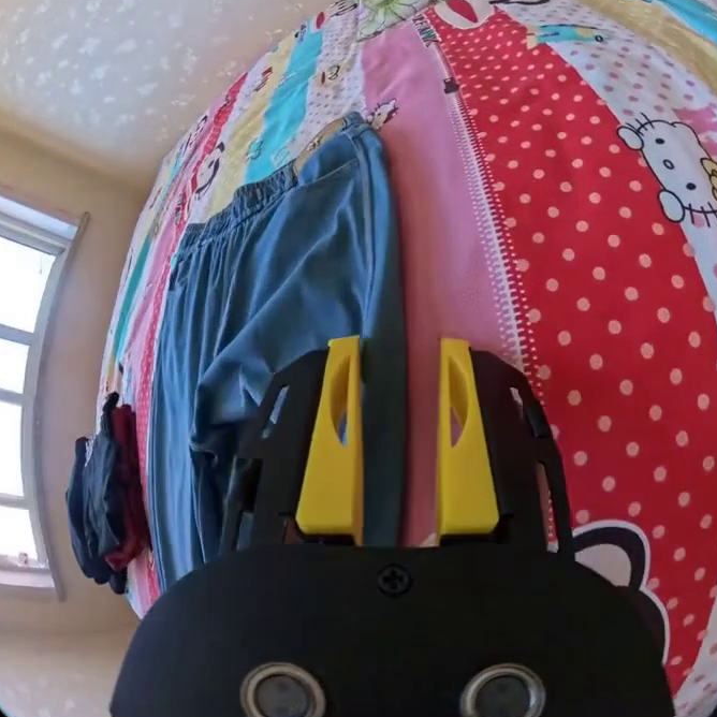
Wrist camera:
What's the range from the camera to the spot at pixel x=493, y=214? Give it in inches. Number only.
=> 4.8
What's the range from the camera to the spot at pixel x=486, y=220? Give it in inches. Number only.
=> 4.8
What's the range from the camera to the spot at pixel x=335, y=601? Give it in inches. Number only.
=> 1.7
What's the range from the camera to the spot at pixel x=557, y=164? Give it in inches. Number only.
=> 4.2
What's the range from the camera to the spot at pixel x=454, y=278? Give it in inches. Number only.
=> 5.1
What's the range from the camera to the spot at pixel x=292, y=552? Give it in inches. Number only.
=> 2.0
